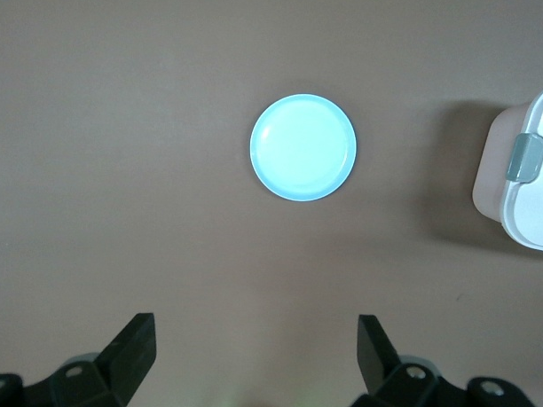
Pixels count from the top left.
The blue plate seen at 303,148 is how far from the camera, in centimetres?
About 61.1 centimetres.

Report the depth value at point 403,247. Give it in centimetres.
About 64.0 centimetres.

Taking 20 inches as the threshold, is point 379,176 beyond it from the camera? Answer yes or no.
Yes.

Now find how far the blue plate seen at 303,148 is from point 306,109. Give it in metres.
About 0.067 metres.

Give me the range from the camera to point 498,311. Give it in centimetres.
About 65.0 centimetres.

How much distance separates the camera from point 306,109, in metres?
About 0.598 metres.

